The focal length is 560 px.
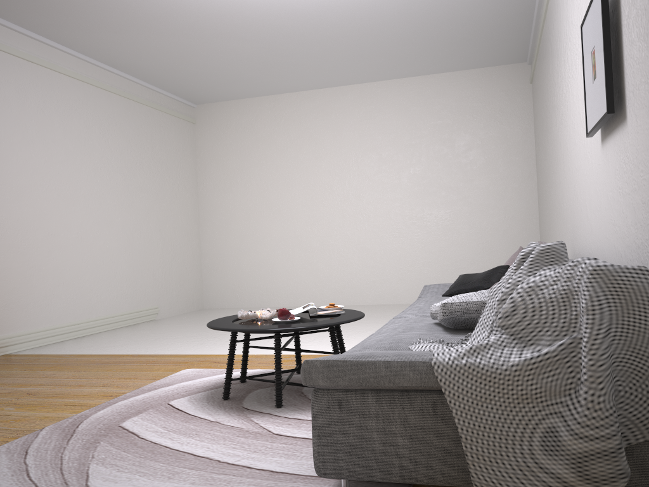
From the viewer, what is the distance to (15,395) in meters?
3.63

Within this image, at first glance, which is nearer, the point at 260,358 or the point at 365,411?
the point at 365,411

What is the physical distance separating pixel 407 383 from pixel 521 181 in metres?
6.41

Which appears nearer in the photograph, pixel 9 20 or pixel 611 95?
pixel 611 95

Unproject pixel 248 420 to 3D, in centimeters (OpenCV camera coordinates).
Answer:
(-49, 88, 280)

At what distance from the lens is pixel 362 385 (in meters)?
1.73

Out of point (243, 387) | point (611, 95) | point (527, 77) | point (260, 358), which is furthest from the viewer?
point (527, 77)

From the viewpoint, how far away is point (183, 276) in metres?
8.33

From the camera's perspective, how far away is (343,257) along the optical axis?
8.25m

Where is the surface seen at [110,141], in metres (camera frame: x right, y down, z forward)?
(-2.91, -1.27, 6.90)

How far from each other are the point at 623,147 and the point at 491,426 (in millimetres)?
1423

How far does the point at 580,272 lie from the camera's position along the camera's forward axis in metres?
1.63

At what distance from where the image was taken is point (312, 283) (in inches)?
330

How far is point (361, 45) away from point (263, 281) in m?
3.81

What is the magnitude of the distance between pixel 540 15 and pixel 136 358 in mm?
5152

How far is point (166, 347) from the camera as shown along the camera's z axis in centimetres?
530

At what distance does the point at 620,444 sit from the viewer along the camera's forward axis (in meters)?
1.47

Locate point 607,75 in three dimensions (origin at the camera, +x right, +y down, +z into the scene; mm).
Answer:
(1079, -700, 2326)

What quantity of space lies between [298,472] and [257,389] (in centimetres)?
136

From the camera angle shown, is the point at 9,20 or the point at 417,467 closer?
the point at 417,467

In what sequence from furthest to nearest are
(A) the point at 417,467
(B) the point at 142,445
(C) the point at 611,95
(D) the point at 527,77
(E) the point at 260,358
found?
(D) the point at 527,77 → (E) the point at 260,358 → (B) the point at 142,445 → (C) the point at 611,95 → (A) the point at 417,467

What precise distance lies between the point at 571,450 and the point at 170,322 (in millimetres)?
6466

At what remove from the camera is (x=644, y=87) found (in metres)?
2.00
